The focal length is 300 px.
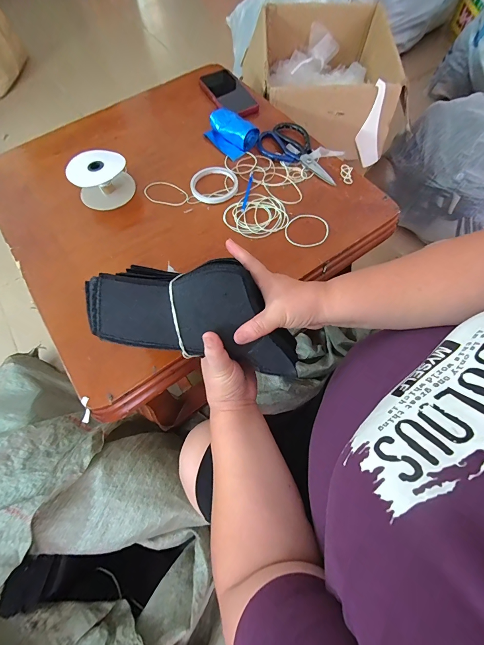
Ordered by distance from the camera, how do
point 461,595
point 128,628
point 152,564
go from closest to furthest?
point 461,595 < point 128,628 < point 152,564

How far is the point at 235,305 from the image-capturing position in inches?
12.72

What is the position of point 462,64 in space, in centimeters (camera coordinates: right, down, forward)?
(88.5, -103.5, 118.9)

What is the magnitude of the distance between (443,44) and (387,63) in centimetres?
122.5

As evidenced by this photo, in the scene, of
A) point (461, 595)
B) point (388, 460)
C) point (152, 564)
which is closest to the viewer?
point (461, 595)

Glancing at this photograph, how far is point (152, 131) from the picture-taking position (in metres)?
0.643

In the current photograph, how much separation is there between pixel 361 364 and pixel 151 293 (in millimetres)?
250

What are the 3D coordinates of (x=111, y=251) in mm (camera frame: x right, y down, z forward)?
(-224, -121, 509)

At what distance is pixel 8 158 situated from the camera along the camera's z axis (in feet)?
2.051

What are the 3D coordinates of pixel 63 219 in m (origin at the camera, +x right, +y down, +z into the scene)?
(-0.328, -0.190, 0.547)

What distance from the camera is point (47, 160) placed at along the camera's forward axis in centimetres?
62.0

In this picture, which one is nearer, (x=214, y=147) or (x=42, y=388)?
(x=214, y=147)

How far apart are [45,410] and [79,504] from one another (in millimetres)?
243

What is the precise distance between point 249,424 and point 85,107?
1.811 m

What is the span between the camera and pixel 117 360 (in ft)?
1.417

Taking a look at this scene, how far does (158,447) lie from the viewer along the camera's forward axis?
606mm

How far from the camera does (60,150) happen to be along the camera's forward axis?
631mm

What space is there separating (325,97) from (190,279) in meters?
0.670

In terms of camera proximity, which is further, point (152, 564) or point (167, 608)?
point (152, 564)

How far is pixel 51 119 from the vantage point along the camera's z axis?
1363 millimetres

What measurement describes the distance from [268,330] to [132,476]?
1.344 ft

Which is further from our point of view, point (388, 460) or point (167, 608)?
point (167, 608)

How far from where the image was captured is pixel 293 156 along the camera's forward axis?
595mm
